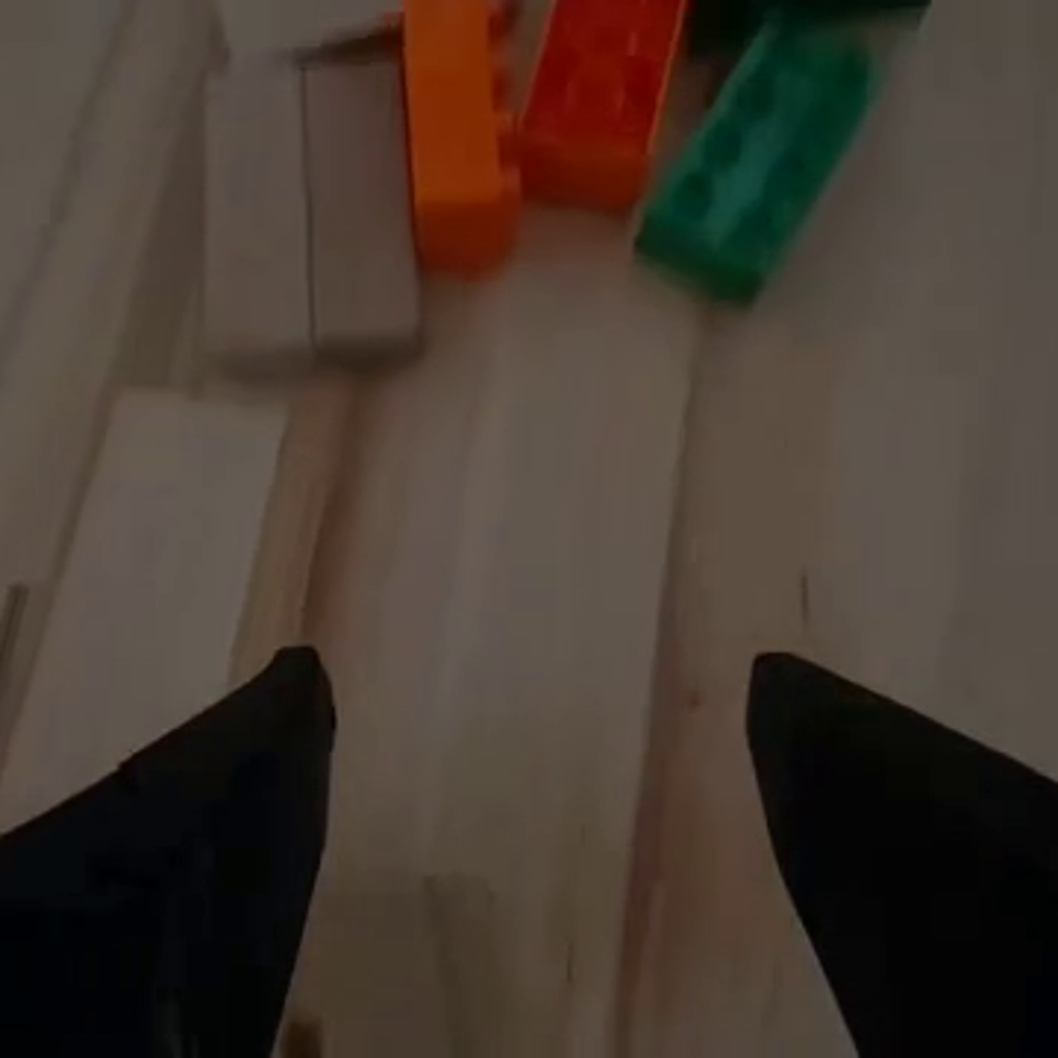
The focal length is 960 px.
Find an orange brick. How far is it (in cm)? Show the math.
Position in the image: (459, 133)
Edges: (410, 140), (506, 133)
Apparent span = √((506 - 410)² + (140 - 133)²) = 96 px
Physical span ≈ 2.2 cm
Depth = focal length · physical span / apparent span = 960 · 2.2 / 96 = 22.0 cm
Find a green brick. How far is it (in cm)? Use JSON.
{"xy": [756, 163], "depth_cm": 22.2}
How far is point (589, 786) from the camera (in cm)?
20.6
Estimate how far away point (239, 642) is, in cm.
21.5
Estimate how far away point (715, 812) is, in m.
0.204
